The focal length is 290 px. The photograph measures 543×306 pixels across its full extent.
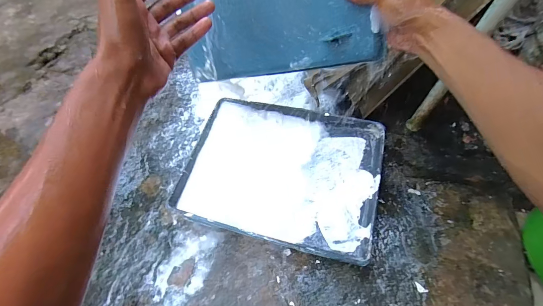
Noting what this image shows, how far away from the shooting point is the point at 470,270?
0.457 m

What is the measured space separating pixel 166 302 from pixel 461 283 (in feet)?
1.620

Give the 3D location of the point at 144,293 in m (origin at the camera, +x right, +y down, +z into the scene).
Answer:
(-0.231, 0.254, 0.526)

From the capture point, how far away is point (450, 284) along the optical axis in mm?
452

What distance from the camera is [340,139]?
0.592 m

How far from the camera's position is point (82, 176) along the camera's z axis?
206mm

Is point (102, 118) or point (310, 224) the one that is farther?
point (310, 224)

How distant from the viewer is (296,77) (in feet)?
2.497

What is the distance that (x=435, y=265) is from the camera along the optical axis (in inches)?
18.41

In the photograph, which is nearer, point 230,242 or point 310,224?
point 310,224

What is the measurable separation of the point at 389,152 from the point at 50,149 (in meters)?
0.545

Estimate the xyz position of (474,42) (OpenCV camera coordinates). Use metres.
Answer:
(0.199, -0.108, 0.284)

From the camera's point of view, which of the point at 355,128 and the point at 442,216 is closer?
the point at 442,216

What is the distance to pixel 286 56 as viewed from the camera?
0.483m

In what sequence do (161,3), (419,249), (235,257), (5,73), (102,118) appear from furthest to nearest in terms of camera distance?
(5,73), (235,257), (419,249), (161,3), (102,118)

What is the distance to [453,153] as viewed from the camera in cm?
52.1

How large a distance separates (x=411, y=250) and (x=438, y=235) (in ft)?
0.172

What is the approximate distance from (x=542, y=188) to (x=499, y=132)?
0.056 meters

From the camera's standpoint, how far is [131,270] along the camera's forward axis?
53.7 cm

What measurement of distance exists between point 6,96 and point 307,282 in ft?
2.626

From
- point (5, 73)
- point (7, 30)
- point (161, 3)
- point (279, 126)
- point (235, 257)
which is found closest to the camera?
point (161, 3)

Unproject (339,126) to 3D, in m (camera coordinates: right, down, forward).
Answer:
(0.141, -0.055, 0.601)

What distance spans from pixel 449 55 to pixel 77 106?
0.357m
